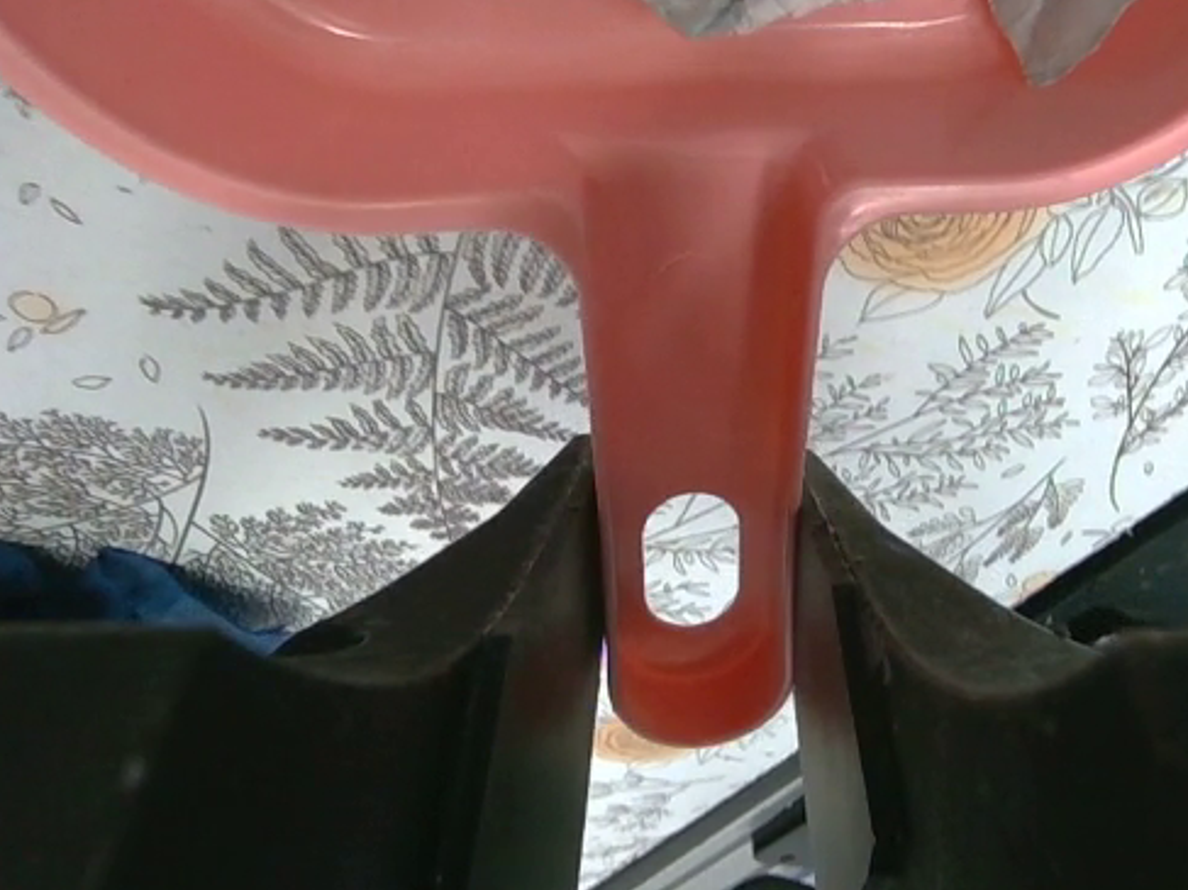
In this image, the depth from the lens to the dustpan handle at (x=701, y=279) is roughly 10.5cm.
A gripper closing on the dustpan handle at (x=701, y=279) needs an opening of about 2.5cm.
